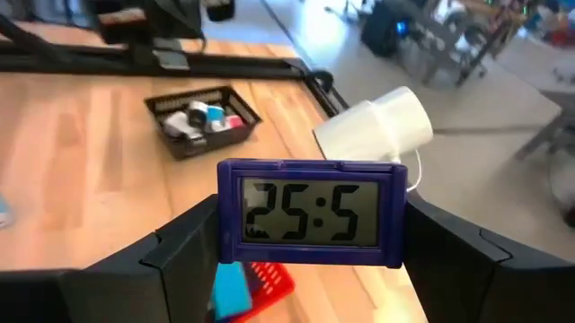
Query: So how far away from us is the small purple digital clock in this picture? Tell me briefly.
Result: The camera sees the small purple digital clock at a depth of 0.092m.
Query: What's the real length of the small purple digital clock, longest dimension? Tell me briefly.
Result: End to end, the small purple digital clock spans about 0.059m.
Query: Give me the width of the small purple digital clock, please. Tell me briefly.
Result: Side to side, the width of the small purple digital clock is about 0.033m.
